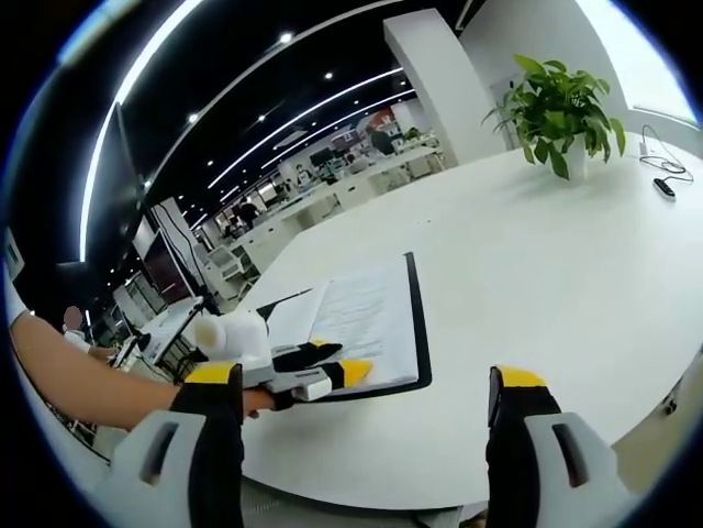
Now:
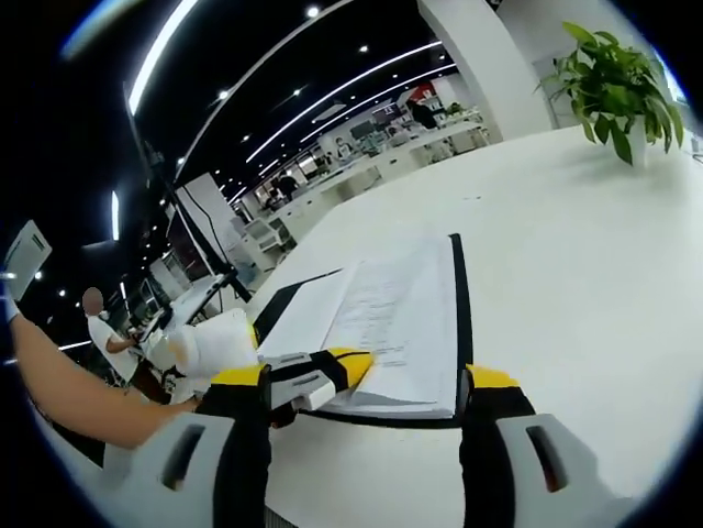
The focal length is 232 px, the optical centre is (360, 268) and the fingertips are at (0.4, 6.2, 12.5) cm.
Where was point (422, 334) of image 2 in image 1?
[387, 330]
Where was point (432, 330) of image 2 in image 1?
[394, 327]
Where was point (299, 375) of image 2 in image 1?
[300, 370]
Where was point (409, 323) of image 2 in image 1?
[376, 324]
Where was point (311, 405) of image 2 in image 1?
[308, 396]
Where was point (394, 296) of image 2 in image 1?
[362, 305]
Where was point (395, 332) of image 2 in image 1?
[366, 331]
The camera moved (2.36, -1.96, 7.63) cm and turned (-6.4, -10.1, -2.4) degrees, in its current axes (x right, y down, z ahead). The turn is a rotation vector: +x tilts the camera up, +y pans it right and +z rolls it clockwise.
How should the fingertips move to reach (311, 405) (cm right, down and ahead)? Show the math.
In image 1: (308, 396)
Lens distortion: too large to triangulate
Depth ~ 17.2 cm
Right of the camera ~ -4.3 cm
Down from the camera ~ 11.7 cm
From the fingertips = (right, down, depth) - fingertips = (-4.3, 11.7, 17.2) - (0.4, 6.2, 12.5) = (-4.7, 5.5, 4.7) cm
Between the fingers? no
